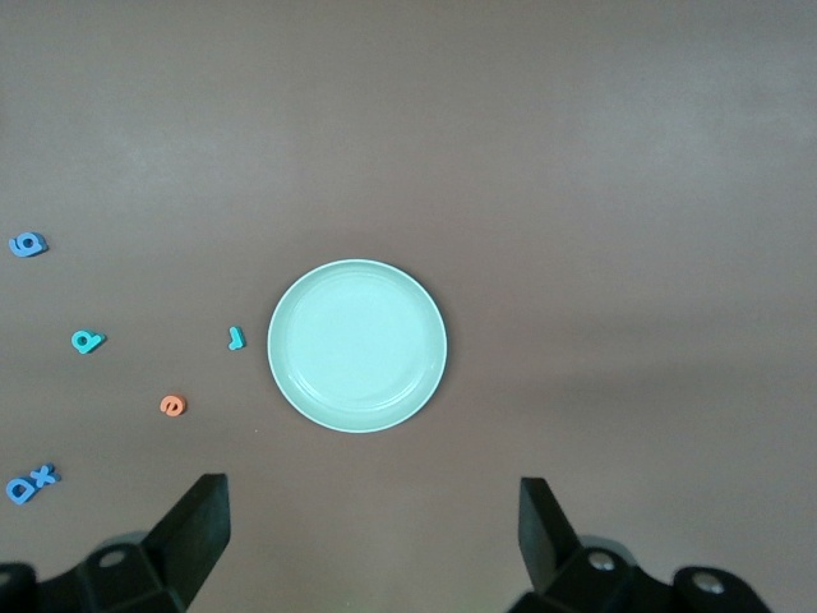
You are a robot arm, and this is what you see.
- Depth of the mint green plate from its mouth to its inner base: 19mm
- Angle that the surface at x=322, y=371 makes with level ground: 2°
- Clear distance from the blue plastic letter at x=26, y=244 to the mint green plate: 267mm
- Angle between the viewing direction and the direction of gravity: 10°
